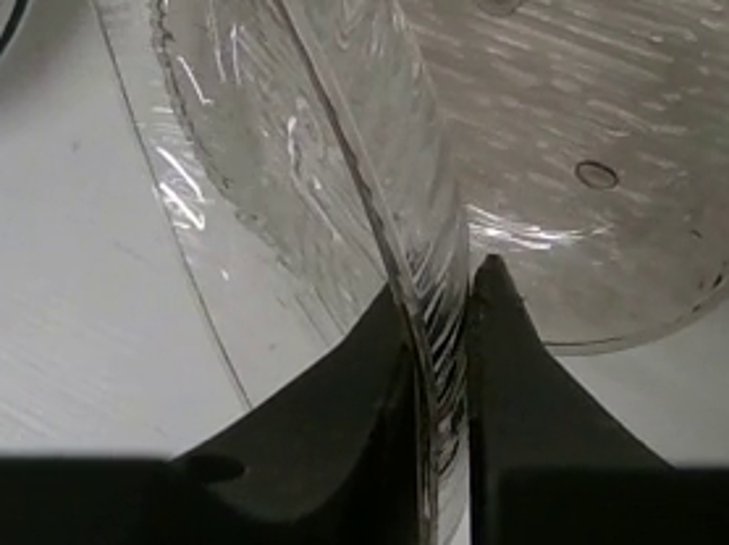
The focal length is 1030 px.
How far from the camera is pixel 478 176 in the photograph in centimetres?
22.8

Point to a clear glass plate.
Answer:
(237, 14)

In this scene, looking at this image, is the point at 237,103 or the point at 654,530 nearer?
the point at 654,530

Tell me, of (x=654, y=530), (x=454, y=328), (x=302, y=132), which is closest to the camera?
(x=654, y=530)

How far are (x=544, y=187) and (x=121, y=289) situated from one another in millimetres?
138

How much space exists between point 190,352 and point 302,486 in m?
0.23

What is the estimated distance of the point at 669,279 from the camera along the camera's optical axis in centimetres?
21.9

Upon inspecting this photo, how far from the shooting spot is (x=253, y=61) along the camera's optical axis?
0.18 m

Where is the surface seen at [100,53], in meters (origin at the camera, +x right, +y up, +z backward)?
(-0.067, 0.057, -0.270)

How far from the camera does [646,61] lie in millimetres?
199

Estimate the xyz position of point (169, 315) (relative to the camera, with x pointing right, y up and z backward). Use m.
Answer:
(-0.054, -0.011, -0.300)

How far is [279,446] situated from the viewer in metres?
0.08

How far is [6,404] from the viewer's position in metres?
0.35

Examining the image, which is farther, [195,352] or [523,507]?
[195,352]

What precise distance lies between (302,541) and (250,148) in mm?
150

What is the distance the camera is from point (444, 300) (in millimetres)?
123

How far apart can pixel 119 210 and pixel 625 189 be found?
14.5cm

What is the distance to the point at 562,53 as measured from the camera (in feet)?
0.68
